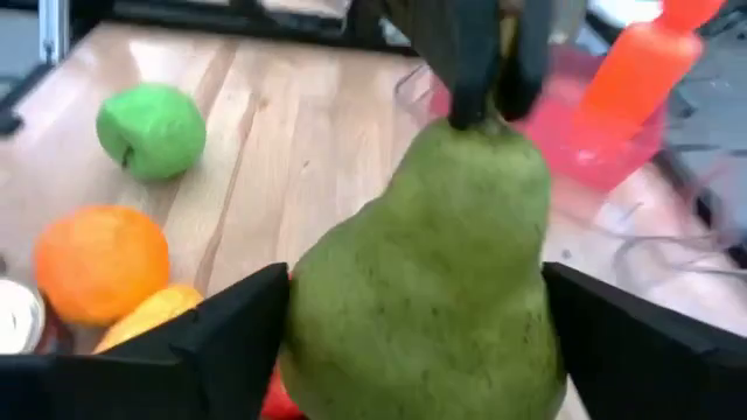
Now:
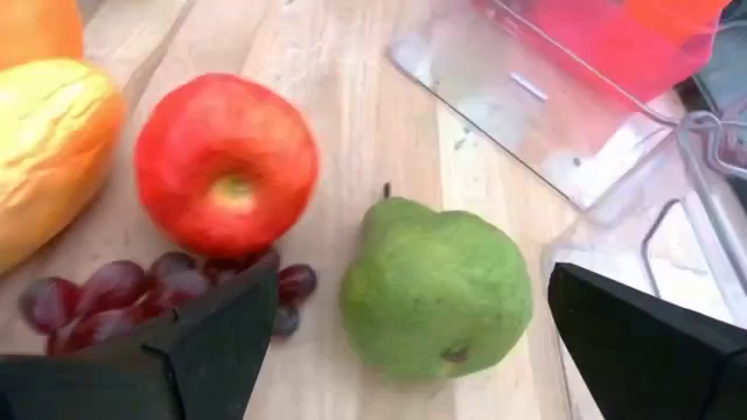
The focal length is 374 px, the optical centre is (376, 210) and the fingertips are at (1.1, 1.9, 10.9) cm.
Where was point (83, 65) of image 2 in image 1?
[178, 292]
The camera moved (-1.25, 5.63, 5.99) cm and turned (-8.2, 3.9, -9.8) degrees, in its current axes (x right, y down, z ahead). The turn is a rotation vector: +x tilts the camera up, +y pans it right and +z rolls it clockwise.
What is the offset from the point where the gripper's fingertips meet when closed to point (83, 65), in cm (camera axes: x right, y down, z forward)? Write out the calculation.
Match in image 1: (178, 292)
Lens distortion: small
Without the rotation = (178, 292) rotated by (8.2, -3.9, 9.8) degrees = (141, 202)
Parallax in y = 202 - 65 = 137 px
Pixels from centre = 202 - 210 = -8 px
Depth = (focal length * move down - pixels from centre * move ahead) / parallax = (374 * 5.63 - (-8) * 5.99) / 137 = (2105.62 - (-47.92)) / 137 = 2153.54 / 137 = 15.7 cm
Right of the camera ~ -12.5 cm
Down from the camera ~ -6.2 cm
From the fingertips = (right, down, depth) - fingertips = (-12.5, -6.2, 15.7) - (1.1, 1.9, 10.9) = (-13.6, -8.1, 4.8) cm
If I closed now, would that point be between the fingertips? no
